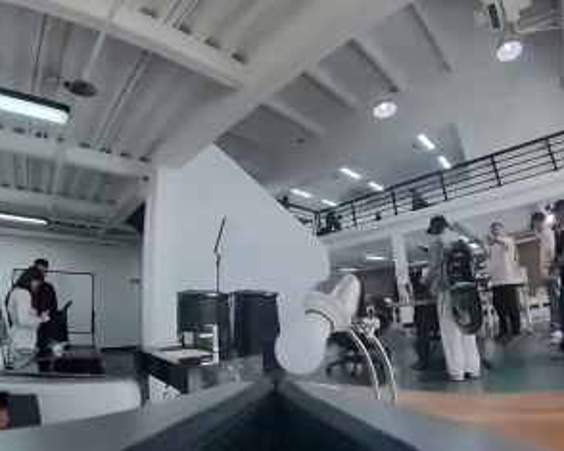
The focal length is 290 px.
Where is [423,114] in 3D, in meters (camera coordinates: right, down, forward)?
(3.481, -2.784, 6.561)

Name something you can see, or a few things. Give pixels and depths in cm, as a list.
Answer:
- lamp [325,313]: 30.2 cm

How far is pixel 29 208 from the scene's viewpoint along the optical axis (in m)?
3.843

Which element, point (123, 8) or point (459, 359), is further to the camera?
point (459, 359)

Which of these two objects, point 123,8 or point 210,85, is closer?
point 123,8

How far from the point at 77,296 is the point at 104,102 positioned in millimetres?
3095

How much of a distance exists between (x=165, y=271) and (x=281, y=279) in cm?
244.0

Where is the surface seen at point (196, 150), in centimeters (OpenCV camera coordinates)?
(-85.0, -75.0, 280.1)

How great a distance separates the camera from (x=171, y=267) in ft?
9.404

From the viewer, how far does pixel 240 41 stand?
1856 millimetres

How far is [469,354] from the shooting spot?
2232 mm

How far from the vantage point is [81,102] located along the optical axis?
87.30 inches

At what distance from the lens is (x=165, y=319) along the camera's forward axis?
2687 millimetres

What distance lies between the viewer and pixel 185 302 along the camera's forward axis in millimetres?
3172

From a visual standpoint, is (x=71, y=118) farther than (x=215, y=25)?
Yes

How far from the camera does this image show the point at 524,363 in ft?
7.278

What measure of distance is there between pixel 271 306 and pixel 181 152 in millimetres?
2298

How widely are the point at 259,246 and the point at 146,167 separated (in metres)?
2.137
